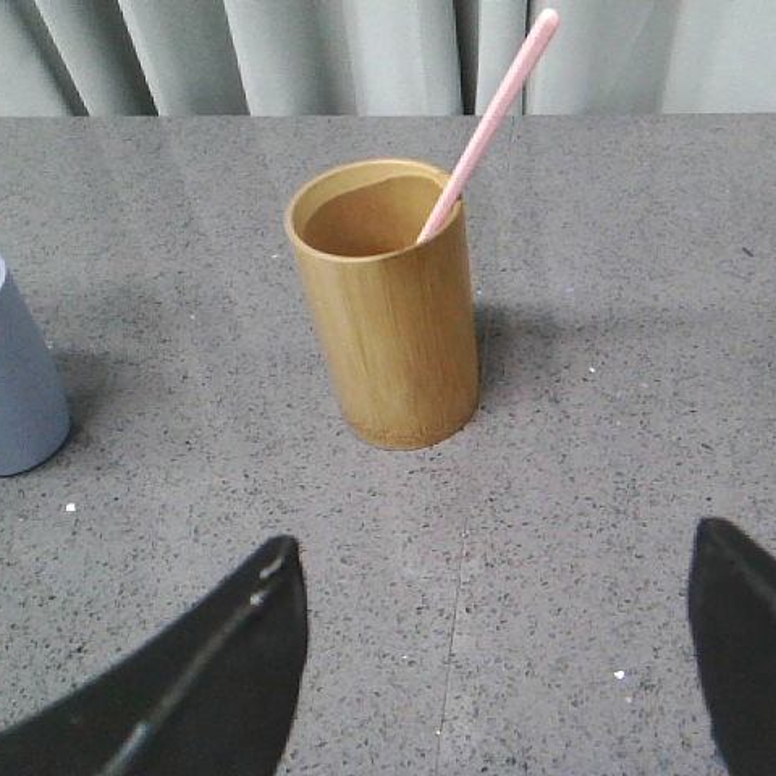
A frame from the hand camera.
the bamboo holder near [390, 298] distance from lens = 0.35 m
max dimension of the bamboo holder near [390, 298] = 0.15 m
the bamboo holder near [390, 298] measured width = 0.07 m
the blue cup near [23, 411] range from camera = 0.40 m
